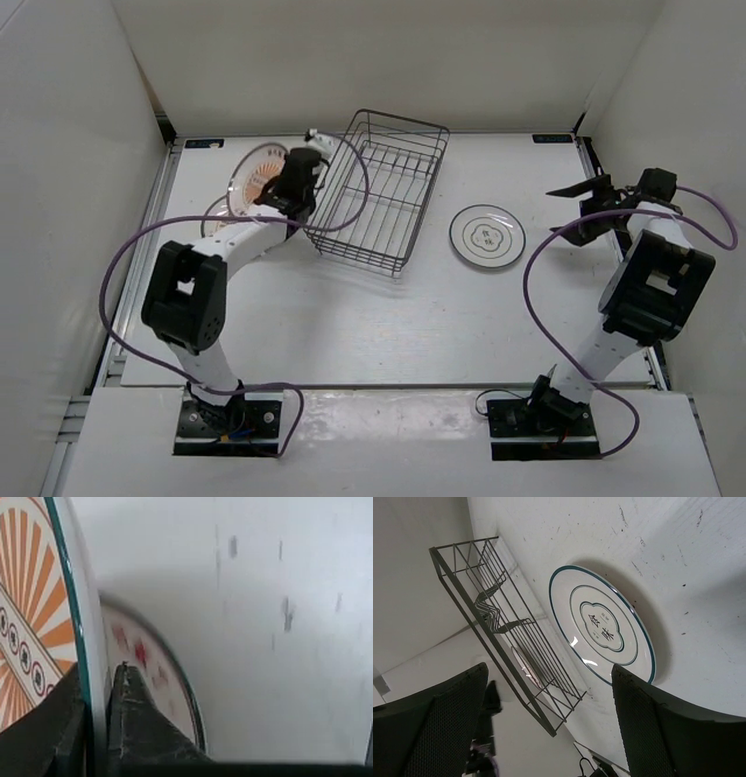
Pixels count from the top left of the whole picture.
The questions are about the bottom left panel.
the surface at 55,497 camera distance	119 mm.
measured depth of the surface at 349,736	257 mm.
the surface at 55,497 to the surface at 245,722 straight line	186 mm.
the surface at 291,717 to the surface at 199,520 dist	117 mm.
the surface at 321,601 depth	268 mm.
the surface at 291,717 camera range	268 mm.
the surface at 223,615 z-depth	289 mm.
